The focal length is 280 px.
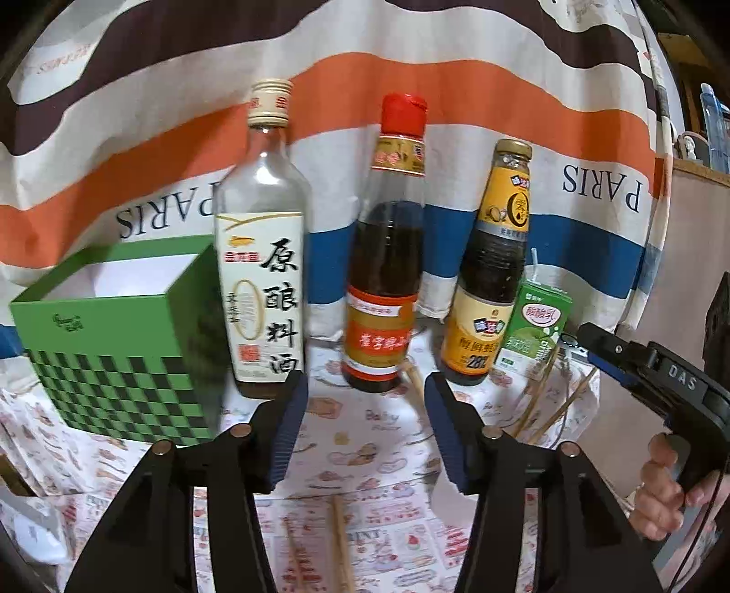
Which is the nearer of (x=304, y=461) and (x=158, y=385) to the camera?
(x=158, y=385)

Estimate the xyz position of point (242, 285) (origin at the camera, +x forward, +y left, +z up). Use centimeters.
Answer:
(18.3, 8.4, 1.3)

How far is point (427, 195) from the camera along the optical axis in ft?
0.778

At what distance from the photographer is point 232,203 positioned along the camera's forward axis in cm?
16.0

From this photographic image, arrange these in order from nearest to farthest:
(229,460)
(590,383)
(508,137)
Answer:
(229,460)
(508,137)
(590,383)

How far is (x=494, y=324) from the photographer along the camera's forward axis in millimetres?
243

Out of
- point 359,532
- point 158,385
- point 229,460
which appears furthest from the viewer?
point 359,532

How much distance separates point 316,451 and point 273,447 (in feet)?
0.625

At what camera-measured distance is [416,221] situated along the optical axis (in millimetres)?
208

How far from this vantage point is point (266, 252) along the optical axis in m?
0.176

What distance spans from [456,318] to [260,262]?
186mm

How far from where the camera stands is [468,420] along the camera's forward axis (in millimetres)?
83

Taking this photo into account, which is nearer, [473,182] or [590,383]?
[473,182]

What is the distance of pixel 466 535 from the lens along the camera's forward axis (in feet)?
0.753

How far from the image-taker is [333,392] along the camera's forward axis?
25.4 centimetres

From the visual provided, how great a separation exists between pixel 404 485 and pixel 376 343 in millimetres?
216

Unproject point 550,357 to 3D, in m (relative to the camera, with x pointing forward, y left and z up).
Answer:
(0.272, -0.218, -0.062)

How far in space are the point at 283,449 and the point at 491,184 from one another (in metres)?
0.242

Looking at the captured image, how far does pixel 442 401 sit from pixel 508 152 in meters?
0.214

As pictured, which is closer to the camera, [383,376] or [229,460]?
[229,460]

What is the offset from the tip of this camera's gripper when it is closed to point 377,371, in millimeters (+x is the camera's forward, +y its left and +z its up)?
(115, -13, -26)

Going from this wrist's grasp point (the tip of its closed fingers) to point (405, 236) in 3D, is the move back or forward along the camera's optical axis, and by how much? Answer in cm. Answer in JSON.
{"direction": "forward", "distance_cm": 7.6}

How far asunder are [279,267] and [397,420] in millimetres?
168

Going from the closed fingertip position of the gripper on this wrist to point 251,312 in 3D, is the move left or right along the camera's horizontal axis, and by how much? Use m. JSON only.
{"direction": "left", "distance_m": 0.082}

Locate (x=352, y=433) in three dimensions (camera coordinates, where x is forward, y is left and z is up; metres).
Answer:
(0.234, 0.009, -0.116)

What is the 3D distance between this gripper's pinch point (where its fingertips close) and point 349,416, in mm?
119

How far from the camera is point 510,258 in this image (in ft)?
0.714
